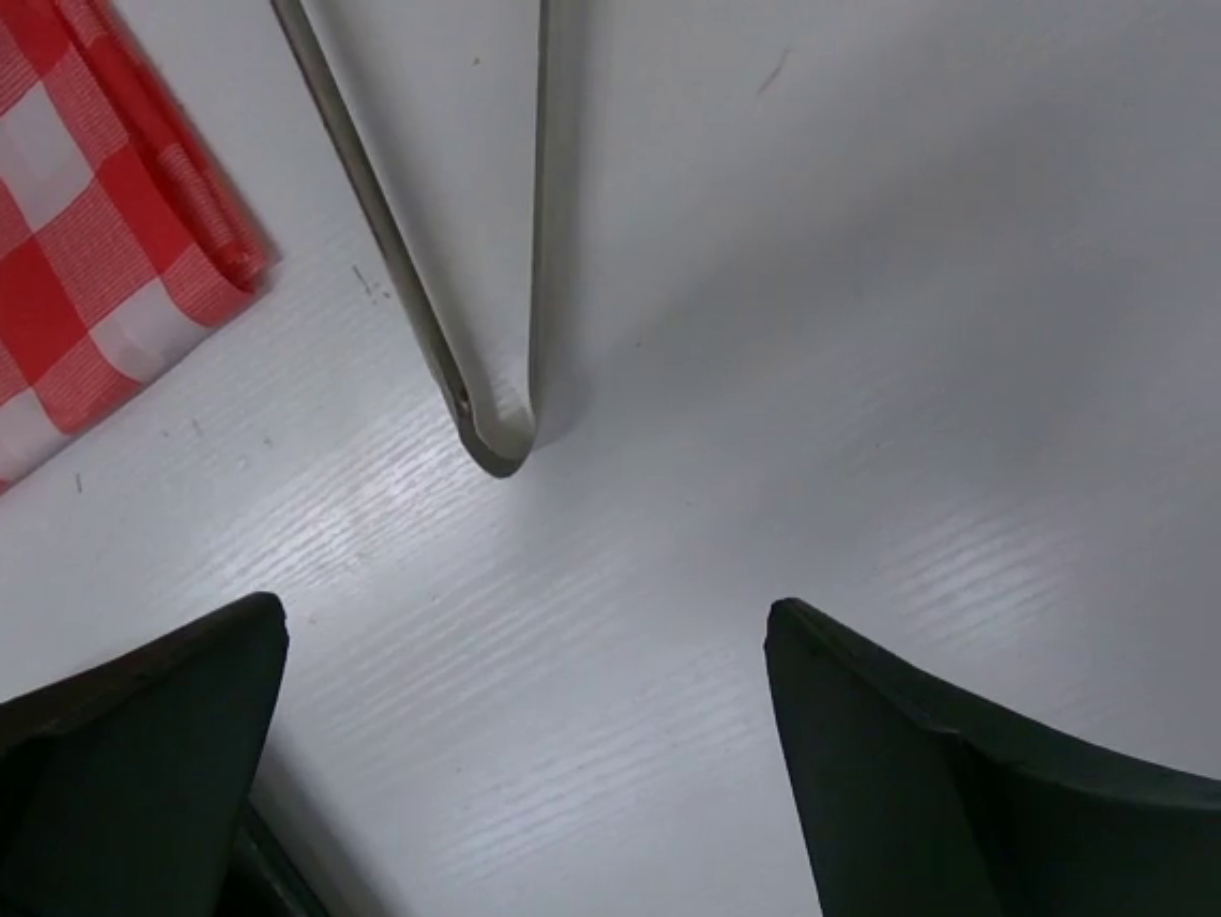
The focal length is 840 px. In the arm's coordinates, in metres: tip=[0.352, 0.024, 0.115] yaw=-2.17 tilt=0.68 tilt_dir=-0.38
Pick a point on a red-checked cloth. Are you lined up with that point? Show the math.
Red-checked cloth: at (56, 245)
Spot straight below the gripper: (593, 503)
Offset right in the picture ≈ -0.153 m
Offset up in the picture ≈ 0.073 m
Picture right, in the arm's axes = (cos(yaw), sin(yaw)) = (cos(-2.17), sin(-2.17)) = (-0.564, -0.826)
Picture up, in the arm's axes = (-sin(yaw), cos(yaw)) = (0.826, -0.564)
Move = offset right × picture right + offset up × picture up = -0.153 × (-0.564, -0.826) + 0.073 × (0.826, -0.564) = (0.147, 0.085) m
Goal = tip + move = (0.352, 0.024) + (0.147, 0.085) = (0.499, 0.109) m
Length of the move = √(0.147² + 0.085²) = 0.170 m
Lined up (within 0.02 m)? 0.170 ≥ 0.02, so no
